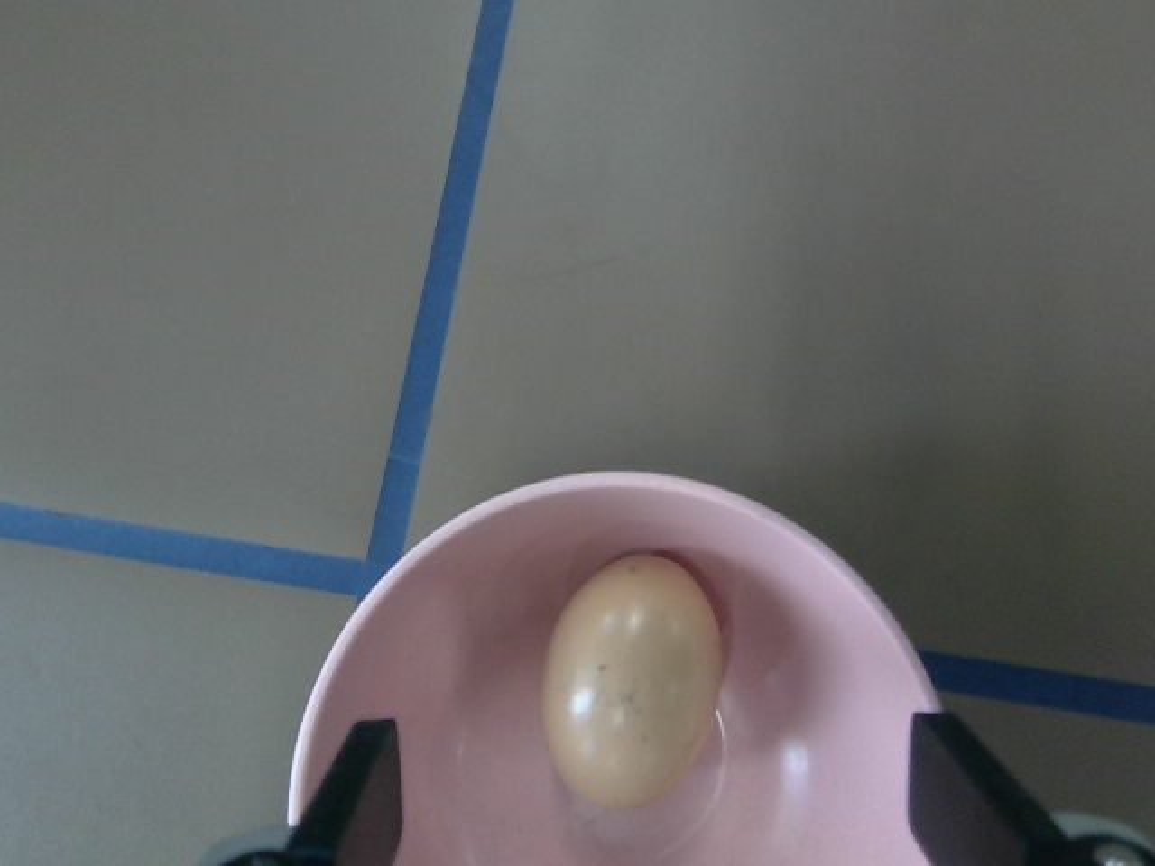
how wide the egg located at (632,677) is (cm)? My estimate is 4.2 cm.
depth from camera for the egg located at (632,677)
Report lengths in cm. Its depth is about 19.3 cm.
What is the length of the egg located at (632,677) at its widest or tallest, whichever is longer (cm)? Around 6.0 cm long.
